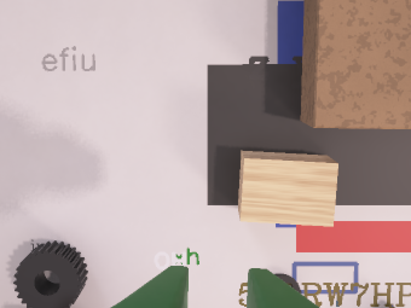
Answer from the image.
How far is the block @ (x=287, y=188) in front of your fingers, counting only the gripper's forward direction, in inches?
4.2 in
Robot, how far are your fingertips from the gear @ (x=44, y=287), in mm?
157 mm
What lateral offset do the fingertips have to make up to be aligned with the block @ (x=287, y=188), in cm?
Right by 3.3 cm
